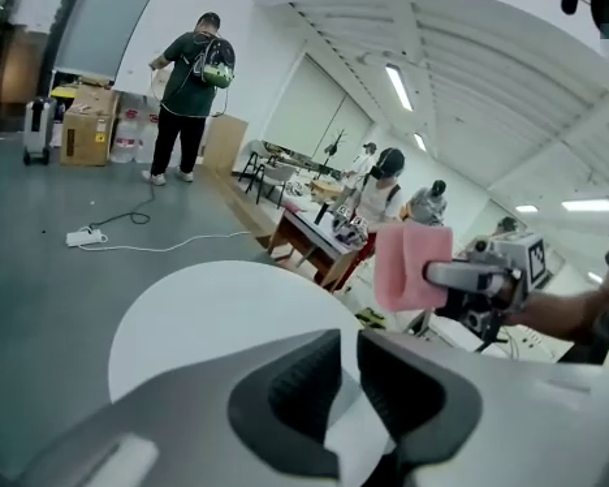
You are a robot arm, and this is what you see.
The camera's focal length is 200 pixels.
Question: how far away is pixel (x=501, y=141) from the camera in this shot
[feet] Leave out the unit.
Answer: 6.4

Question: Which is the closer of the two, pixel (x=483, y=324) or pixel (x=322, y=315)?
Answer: pixel (x=483, y=324)

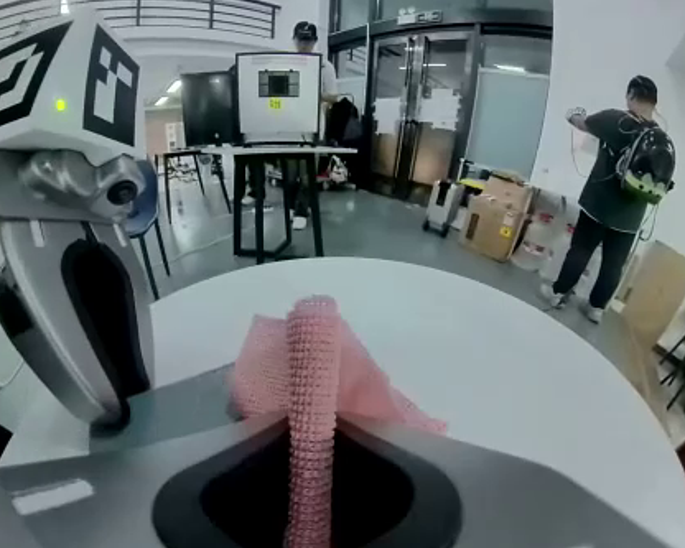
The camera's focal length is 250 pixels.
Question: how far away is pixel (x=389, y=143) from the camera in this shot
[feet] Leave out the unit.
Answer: 12.5

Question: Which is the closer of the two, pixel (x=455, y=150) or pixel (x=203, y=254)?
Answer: pixel (x=203, y=254)

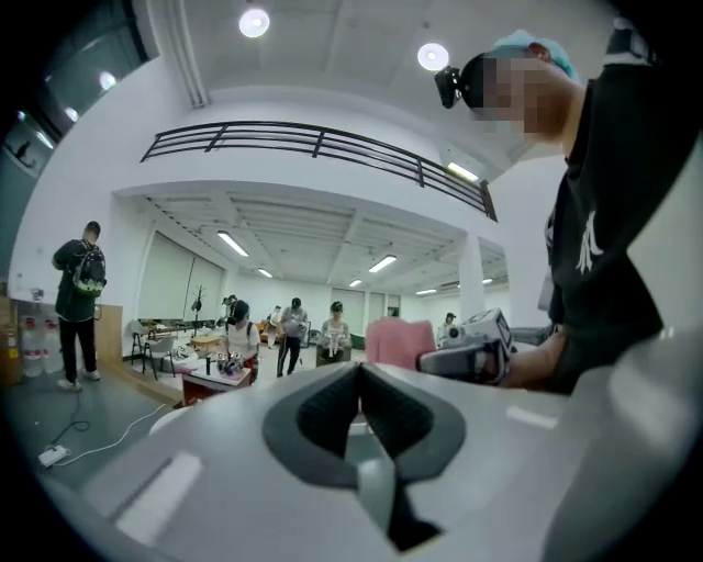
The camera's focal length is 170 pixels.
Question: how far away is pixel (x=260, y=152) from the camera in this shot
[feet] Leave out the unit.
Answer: 5.3

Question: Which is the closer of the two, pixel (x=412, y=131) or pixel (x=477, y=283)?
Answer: pixel (x=477, y=283)

